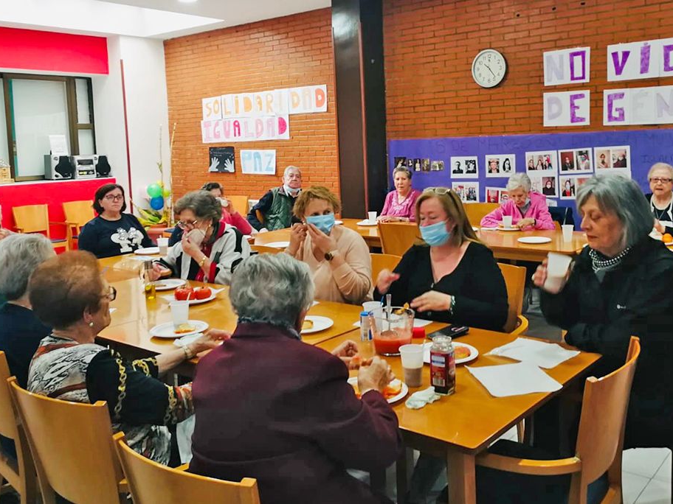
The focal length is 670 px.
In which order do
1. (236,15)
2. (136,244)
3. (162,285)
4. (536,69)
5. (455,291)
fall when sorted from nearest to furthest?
1. (455,291)
2. (162,285)
3. (136,244)
4. (536,69)
5. (236,15)

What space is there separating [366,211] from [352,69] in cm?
161

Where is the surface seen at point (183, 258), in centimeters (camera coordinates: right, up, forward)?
(-95, -4, 414)

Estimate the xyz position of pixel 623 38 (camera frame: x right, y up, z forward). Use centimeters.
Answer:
(266, 198, 626)

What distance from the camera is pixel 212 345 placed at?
250cm

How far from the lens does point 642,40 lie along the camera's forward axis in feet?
20.2

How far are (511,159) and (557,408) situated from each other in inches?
197

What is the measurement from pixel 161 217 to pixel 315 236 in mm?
6670

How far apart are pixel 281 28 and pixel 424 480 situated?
691 centimetres

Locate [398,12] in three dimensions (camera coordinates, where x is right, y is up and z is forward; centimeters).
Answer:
(70, 273, 761)

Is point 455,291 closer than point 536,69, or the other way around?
point 455,291

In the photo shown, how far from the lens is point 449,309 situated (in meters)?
2.77

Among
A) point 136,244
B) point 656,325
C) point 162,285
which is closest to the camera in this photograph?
point 656,325

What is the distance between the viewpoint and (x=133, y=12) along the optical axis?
30.4 feet

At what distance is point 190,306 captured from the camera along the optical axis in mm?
3335

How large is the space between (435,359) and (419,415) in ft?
0.63

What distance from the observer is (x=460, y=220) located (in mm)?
3101

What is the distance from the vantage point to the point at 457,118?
291 inches

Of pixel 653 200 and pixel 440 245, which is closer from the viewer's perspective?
pixel 440 245

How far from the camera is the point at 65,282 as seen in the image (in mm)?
2045

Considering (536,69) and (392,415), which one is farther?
(536,69)

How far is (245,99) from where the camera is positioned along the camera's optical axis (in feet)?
29.9

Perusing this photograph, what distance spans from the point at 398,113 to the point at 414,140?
38 cm
